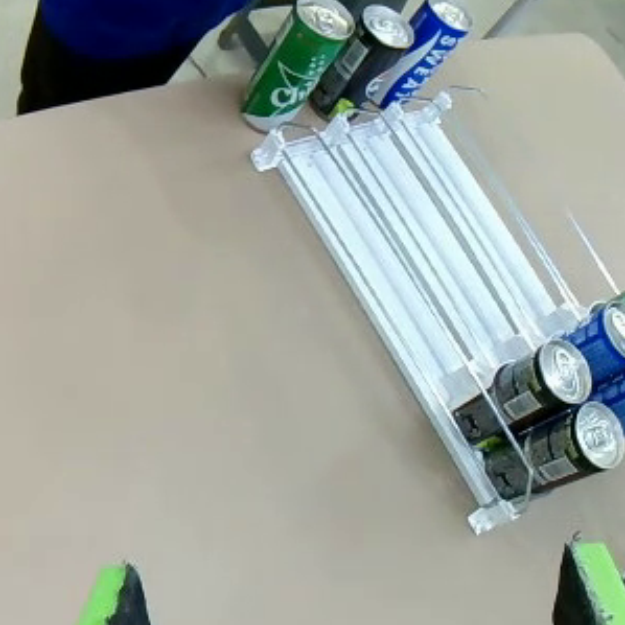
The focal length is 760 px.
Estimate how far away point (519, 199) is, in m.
0.79
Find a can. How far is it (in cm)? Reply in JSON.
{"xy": [318, 26], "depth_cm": 56.0}
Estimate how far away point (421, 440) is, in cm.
61.7
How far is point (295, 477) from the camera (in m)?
0.56
